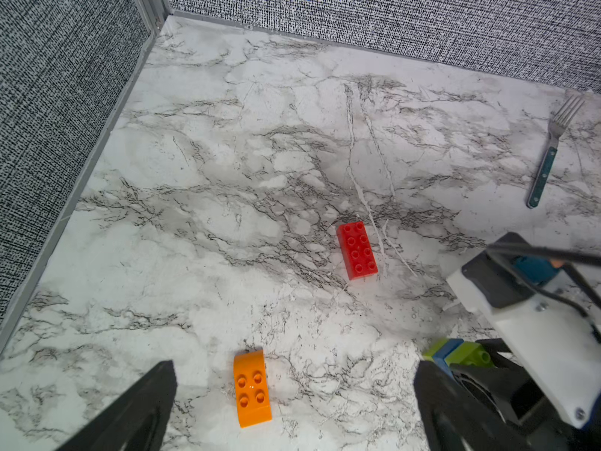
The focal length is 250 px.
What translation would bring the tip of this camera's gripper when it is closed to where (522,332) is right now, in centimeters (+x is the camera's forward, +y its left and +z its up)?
(6.3, -13.8, -0.9)

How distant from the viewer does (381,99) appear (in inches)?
16.27

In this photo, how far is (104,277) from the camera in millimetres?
278

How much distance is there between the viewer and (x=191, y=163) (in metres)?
0.339

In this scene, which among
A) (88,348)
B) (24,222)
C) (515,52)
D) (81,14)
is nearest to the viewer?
(88,348)

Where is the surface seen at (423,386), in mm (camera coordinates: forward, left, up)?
(89, -43, -53)

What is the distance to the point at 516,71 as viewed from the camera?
47.6 cm

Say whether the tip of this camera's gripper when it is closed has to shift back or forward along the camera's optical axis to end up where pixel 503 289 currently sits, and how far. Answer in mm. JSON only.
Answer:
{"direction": "forward", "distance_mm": 67}

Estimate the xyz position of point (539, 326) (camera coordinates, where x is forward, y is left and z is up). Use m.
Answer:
(0.157, -0.144, -0.057)

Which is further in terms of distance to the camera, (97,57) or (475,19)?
(475,19)

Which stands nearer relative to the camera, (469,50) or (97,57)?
(97,57)

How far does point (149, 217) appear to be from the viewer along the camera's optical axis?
0.307m

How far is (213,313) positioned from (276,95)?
1.023ft

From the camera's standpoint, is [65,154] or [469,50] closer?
[65,154]

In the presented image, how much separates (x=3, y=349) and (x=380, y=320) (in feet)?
1.333

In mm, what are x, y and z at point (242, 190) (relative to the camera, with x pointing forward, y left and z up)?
(334, 77, 43)

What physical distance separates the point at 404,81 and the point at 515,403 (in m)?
0.431

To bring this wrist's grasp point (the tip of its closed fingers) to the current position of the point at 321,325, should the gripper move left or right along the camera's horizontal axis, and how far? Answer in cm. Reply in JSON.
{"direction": "right", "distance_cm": 2.7}

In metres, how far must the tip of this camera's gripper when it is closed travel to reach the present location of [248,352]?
0.199

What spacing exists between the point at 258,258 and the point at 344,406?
0.575 feet

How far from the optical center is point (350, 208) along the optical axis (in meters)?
0.342

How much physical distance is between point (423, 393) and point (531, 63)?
2.008ft

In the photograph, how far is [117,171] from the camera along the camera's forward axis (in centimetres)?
32.3

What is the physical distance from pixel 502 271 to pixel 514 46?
1.592ft

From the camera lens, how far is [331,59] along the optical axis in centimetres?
43.2

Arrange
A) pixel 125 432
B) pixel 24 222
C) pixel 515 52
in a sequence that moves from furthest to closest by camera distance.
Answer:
pixel 515 52 > pixel 24 222 > pixel 125 432

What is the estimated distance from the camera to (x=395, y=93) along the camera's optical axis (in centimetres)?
42.1
